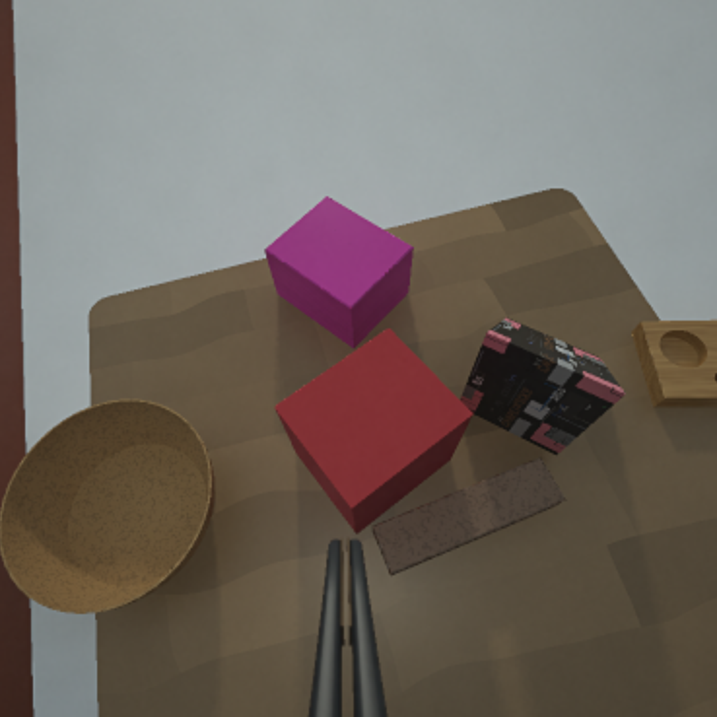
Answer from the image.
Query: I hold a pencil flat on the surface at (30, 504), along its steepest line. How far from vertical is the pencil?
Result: 18 degrees
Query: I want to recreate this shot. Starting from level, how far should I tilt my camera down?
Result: 60 degrees
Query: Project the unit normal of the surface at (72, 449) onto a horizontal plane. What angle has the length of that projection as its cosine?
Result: 21 degrees
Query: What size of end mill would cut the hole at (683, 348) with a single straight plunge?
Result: 1.0 inches
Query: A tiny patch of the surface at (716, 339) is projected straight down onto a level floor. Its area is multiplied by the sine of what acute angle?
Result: 90 degrees
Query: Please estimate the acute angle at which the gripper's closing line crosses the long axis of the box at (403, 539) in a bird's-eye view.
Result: 20 degrees
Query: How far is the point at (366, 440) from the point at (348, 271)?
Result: 4.6 inches
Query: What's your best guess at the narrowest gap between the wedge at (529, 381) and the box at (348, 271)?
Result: 2.6 inches
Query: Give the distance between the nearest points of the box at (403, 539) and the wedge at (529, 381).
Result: 0.5 inches
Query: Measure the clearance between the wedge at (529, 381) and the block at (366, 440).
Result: 1.0 inches
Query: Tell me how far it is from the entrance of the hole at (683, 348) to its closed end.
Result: 0.3 inches
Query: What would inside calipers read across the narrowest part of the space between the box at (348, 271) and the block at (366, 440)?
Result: 1.4 inches
